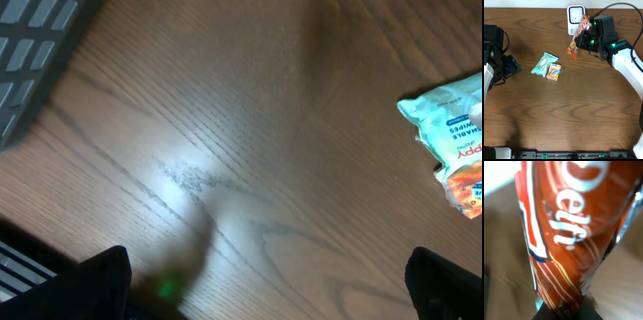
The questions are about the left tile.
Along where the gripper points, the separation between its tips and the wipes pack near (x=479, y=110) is 0.167 m.
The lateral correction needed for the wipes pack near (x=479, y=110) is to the right.
